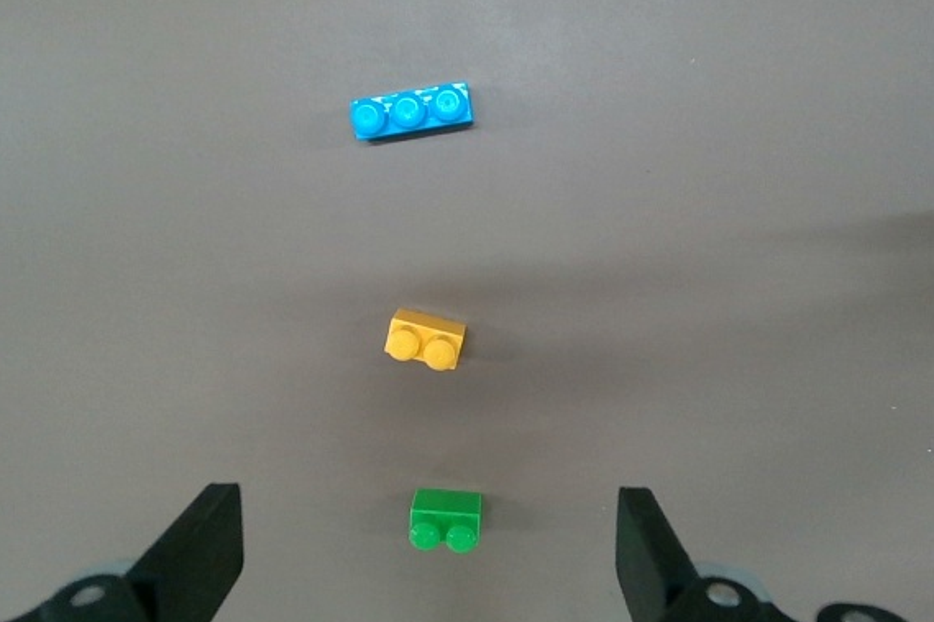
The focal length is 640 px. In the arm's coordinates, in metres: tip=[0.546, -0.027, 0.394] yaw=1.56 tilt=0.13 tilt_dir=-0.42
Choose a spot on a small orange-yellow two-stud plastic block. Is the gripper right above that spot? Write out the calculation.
Small orange-yellow two-stud plastic block: at (419, 335)
Where the gripper would land: (484, 238)
Error right in the image ≈ -0.054 m
Error up in the image ≈ -0.075 m
Image right, in the arm's axes = (cos(yaw), sin(yaw)) = (cos(1.56), sin(1.56)) = (0.011, 1.000)
Image up, in the arm's axes = (-sin(yaw), cos(yaw)) = (-1.000, 0.011)
Move = error right * image right + error up * image up = -0.054 * (0.011, 1.000) + (-0.075) * (-1.000, 0.011) = (0.074, -0.055) m
New position = tip + move = (0.546, -0.027) + (0.074, -0.055) = (0.620, -0.082) m
Distance to move = sqrt(0.074^2 + (-0.055)^2) = 0.092 m
Lined up (within 0.02 m)? 0.092 >= 0.02, so no
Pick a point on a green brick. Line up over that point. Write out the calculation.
Green brick: at (444, 516)
Where the gripper would land: (484, 238)
Error right in the image ≈ -0.038 m
Error up in the image ≈ -0.245 m
Image right, in the arm's axes = (cos(yaw), sin(yaw)) = (cos(1.56), sin(1.56)) = (0.011, 1.000)
Image up, in the arm's axes = (-sin(yaw), cos(yaw)) = (-1.000, 0.011)
Move = error right * image right + error up * image up = -0.038 * (0.011, 1.000) + (-0.245) * (-1.000, 0.011) = (0.245, -0.041) m
New position = tip + move = (0.546, -0.027) + (0.245, -0.041) = (0.791, -0.068) m
Distance to move = sqrt(0.245^2 + (-0.041)^2) = 0.248 m
Lined up to begin with (within 0.02 m)? 0.248 >= 0.02, so no
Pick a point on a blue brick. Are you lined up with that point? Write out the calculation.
Blue brick: at (432, 109)
Where the gripper would land: (484, 238)
Error right in the image ≈ -0.037 m
Error up in the image ≈ 0.109 m
Image right, in the arm's axes = (cos(yaw), sin(yaw)) = (cos(1.56), sin(1.56)) = (0.011, 1.000)
Image up, in the arm's axes = (-sin(yaw), cos(yaw)) = (-1.000, 0.011)
Move = error right * image right + error up * image up = -0.037 * (0.011, 1.000) + 0.109 * (-1.000, 0.011) = (-0.109, -0.036) m
New position = tip + move = (0.546, -0.027) + (-0.109, -0.036) = (0.437, -0.063) m
Distance to move = sqrt((-0.109)^2 + (-0.036)^2) = 0.115 m
Lined up (within 0.02 m)? 0.115 >= 0.02, so no
